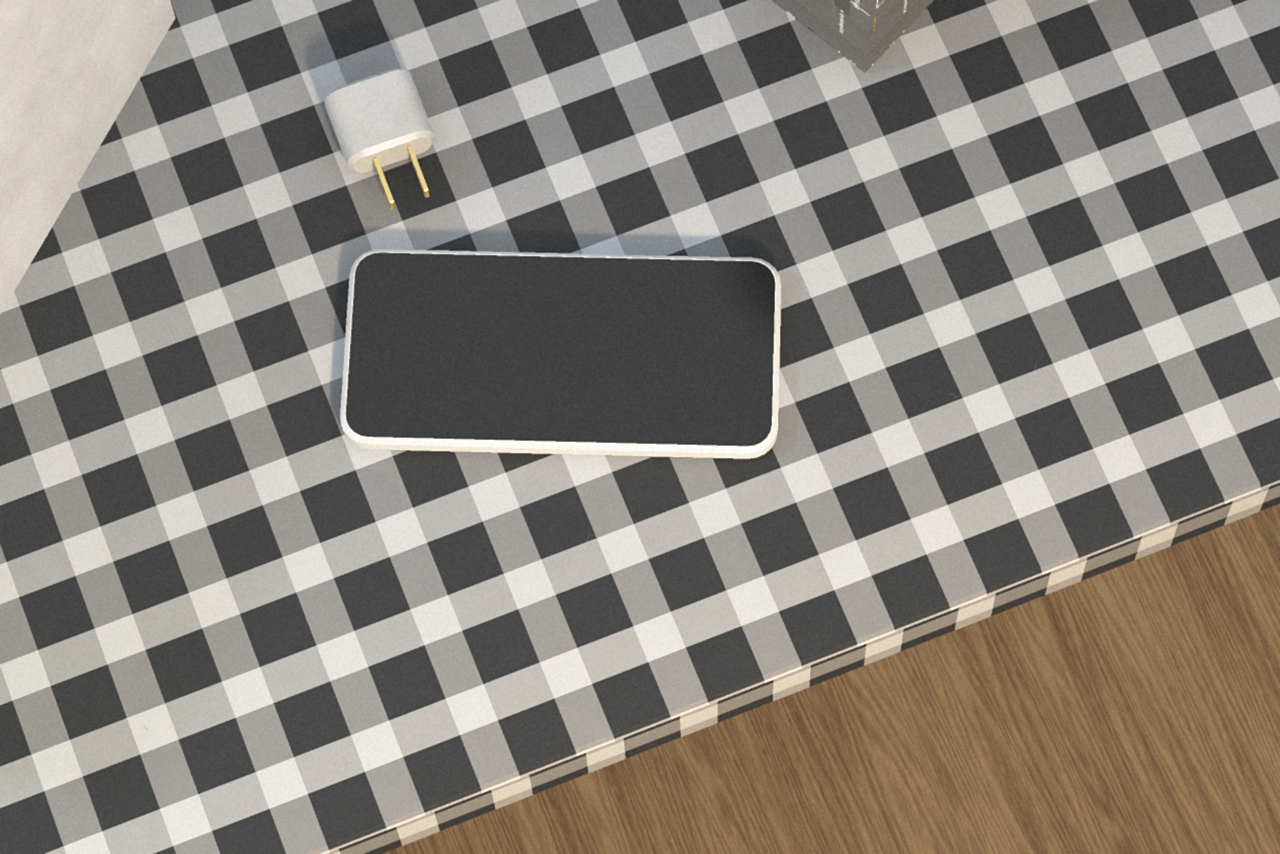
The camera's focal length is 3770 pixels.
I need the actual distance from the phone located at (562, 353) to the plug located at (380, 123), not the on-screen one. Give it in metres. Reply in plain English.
The distance of the phone located at (562, 353) from the plug located at (380, 123) is about 0.11 meters.

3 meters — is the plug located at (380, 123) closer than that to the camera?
yes

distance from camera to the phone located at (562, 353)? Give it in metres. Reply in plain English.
The phone located at (562, 353) appears at a camera distance of 1.29 meters.

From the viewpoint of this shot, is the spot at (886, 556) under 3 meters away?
yes

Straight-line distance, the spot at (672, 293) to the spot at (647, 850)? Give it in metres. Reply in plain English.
A straight line from the spot at (672, 293) to the spot at (647, 850) would be 0.79 meters long.

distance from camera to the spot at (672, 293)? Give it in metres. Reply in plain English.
In camera coordinates, the spot at (672, 293) has a depth of 1.30 meters.

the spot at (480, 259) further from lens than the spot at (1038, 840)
no

